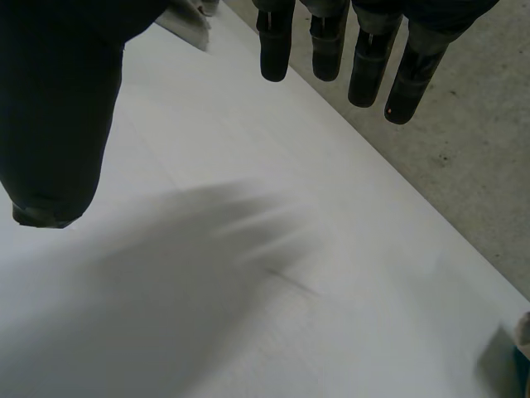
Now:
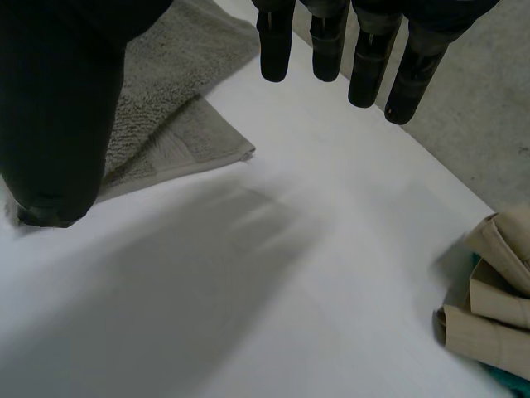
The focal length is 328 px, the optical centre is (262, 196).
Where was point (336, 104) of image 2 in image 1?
[359, 168]
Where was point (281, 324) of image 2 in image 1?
out of view
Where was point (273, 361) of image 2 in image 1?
out of view
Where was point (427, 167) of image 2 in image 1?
[451, 240]
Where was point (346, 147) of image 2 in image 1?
[373, 217]
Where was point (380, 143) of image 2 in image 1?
[404, 212]
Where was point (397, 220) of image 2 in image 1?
[431, 309]
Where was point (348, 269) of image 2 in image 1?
[387, 379]
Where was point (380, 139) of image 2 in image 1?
[404, 208]
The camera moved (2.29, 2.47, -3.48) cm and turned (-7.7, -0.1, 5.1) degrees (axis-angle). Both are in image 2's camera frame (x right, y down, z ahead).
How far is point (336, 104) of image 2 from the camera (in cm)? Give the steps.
Same point in image 1: (359, 168)
Lens distortion: small
With the camera's turn undone = (359, 168) rotated by (7.7, 0.1, -5.1) degrees = (357, 114)
Parallax in x = 357 - 336 = 21 px
Pixels from centre = 357 - 262 = 95 px
Depth = (focal length * move right - pixels from centre * move ahead) / parallax = (328 * 2.29 - 95 * (-3.48)) / 21 = (751.12 - (-330.6)) / 21 = 1081.72 / 21 = 51.5 cm
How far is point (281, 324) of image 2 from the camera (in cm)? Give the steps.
Same point in image 1: out of view, so can't triangulate
Depth ≈ 19.3 cm
